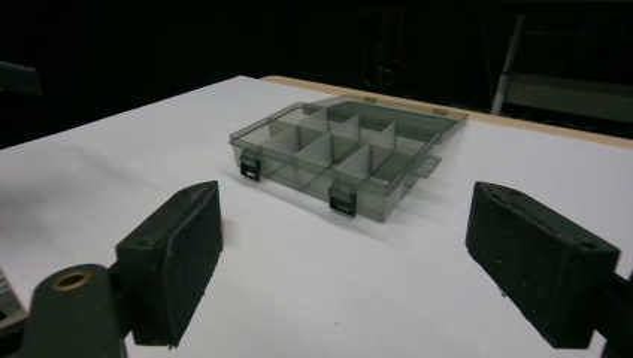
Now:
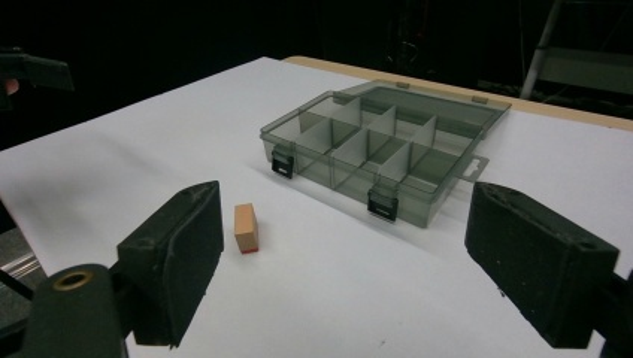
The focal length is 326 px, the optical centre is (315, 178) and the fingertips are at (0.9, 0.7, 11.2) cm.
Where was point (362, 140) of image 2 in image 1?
[326, 145]
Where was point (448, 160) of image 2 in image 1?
[405, 160]
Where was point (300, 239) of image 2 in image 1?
[264, 235]
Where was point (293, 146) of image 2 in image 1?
[260, 150]
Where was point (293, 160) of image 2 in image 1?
[260, 163]
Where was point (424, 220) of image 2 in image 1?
[381, 214]
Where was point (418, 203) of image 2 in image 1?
[375, 198]
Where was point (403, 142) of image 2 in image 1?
[364, 144]
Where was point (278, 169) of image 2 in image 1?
[246, 172]
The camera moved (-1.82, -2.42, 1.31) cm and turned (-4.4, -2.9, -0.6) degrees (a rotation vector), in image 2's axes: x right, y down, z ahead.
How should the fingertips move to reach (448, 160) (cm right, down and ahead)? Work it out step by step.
Same point in image 1: (405, 160)
Lens distortion: small
Without the rotation = (405, 160) rotated by (4.4, 2.9, 0.6) degrees = (424, 135)
Shift in y = 135 - 160 = -25 px
Pixels from centre = 135 - 178 = -43 px
Depth = (focal length * move down - pixels from centre * move ahead) / shift = (326 * (-2.42) - (-43) * 1.31) / (-25) = (-788.92 - (-56.33)) / (-25) = -732.59 / (-25) = 29.3 cm
Right of the camera = (x - centre x) * depth / focal length = (448 - 315) * 29.3 / 326 = 12.0 cm
Down from the camera = (y - centre y) * depth / focal length = (160 - 178) * 29.3 / 326 = -1.6 cm
From the fingertips = (right, down, depth) - fingertips = (12.0, -1.6, 29.3) - (0.9, 0.7, 11.2) = (11.1, -2.3, 18.1) cm
Would closing now pinch that exact spot? no
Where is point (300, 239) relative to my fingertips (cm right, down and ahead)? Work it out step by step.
Same point in image 1: (264, 235)
Lens distortion: small
Without the rotation = (264, 235) rotated by (4.4, 2.9, 0.6) degrees = (281, 209)
Shift in y = 209 - 239 = -30 px
Pixels from centre = 209 - 178 = 31 px
Depth = (focal length * move down - pixels from centre * move ahead) / shift = (326 * (-2.42) - 31 * 1.31) / (-30) = (-788.92 - 40.61) / (-30) = -829.53 / (-30) = 27.7 cm
Right of the camera = (x - centre x) * depth / focal length = (300 - 315) * 27.7 / 326 = -1.3 cm
Down from the camera = (y - centre y) * depth / focal length = (239 - 178) * 27.7 / 326 = 5.2 cm
From the fingertips = (right, down, depth) - fingertips = (-1.3, 5.2, 27.7) - (0.9, 0.7, 11.2) = (-2.2, 4.5, 16.5) cm
Would closing now pinch that exact spot? no
